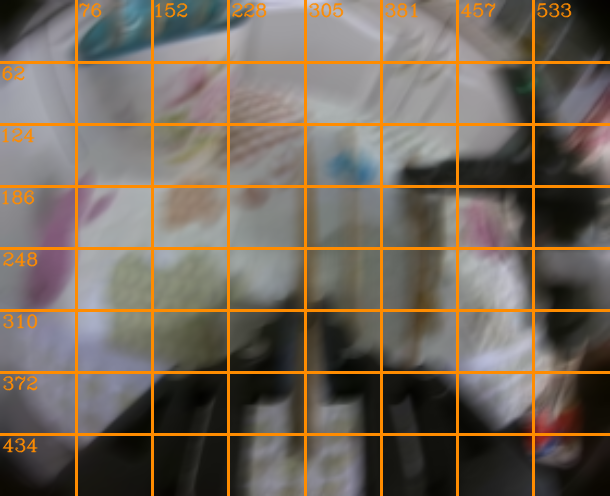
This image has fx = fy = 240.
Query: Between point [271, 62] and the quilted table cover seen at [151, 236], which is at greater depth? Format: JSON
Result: {"value": "point [271, 62]"}
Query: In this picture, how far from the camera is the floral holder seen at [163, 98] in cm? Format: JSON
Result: {"value_cm": 9.2}
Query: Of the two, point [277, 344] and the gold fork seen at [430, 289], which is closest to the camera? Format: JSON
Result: {"value": "point [277, 344]"}
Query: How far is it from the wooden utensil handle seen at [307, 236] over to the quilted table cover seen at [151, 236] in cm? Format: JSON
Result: {"value_cm": 10.8}
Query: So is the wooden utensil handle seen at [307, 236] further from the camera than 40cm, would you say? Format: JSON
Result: {"value": false}
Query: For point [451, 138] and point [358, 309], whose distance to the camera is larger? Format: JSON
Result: {"value": "point [451, 138]"}
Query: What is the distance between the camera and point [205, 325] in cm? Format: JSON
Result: {"value_cm": 12.2}
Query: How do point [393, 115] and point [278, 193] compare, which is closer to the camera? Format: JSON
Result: {"value": "point [278, 193]"}
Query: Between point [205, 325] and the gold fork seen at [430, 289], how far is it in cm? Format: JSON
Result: {"value_cm": 16.4}
